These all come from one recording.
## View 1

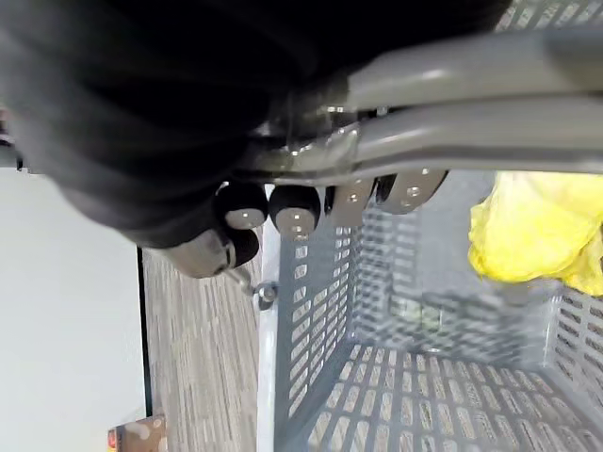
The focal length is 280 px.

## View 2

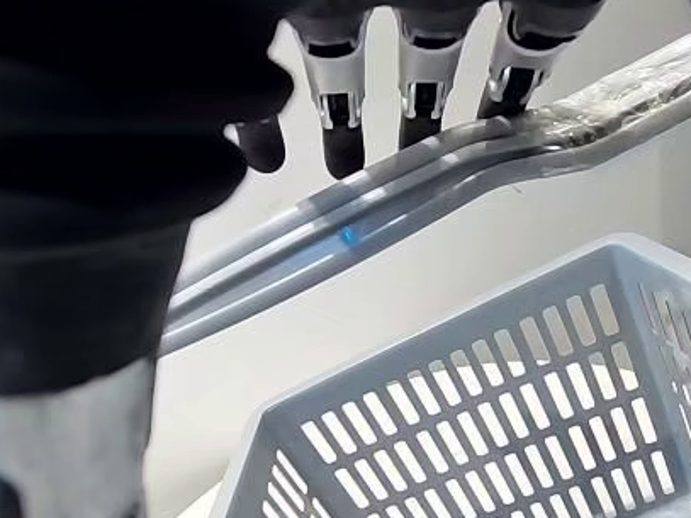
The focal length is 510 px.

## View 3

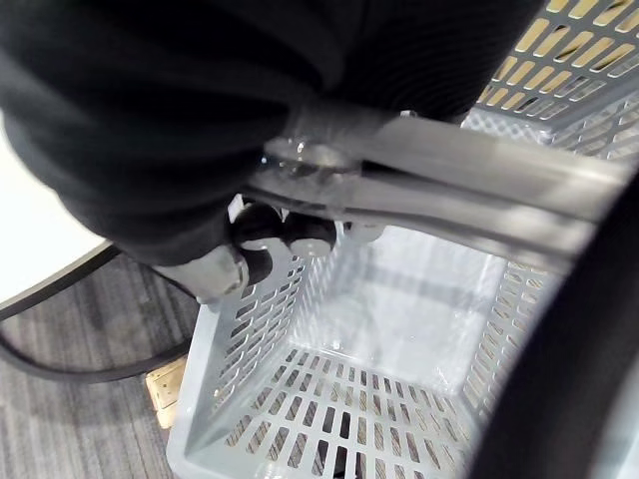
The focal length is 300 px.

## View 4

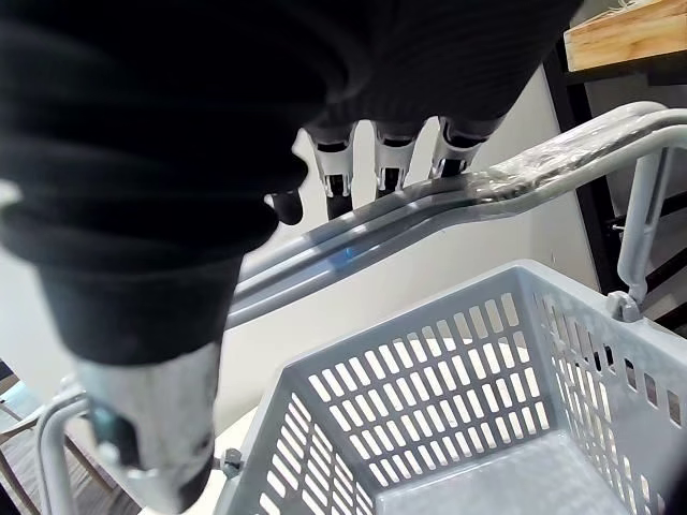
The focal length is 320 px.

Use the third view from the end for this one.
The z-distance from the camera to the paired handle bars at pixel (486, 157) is 5.9 in.
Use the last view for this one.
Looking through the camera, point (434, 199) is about 5.7 in away.
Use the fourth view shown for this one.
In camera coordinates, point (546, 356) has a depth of 11.6 in.
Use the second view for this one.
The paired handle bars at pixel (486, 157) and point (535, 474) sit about 10.2 in from each other.
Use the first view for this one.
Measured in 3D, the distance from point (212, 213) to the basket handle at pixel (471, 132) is 2.5 in.
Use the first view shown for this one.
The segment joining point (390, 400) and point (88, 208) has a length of 10.9 in.
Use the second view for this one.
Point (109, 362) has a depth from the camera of 2.7 in.
